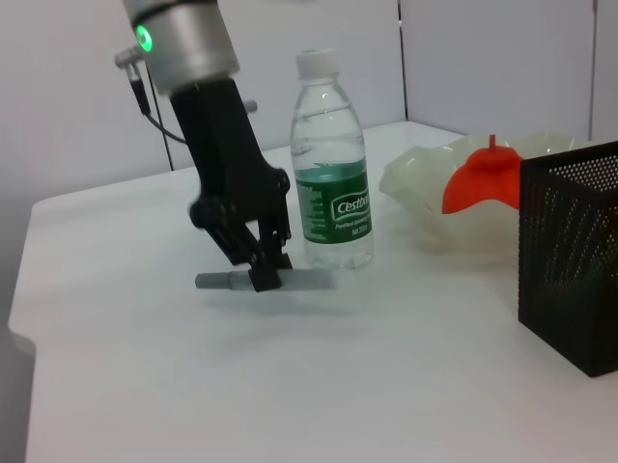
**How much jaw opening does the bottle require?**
6 centimeters wide.

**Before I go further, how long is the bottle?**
Best guess, 17 centimeters.

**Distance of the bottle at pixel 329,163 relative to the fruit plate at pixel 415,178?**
About 15 centimeters.

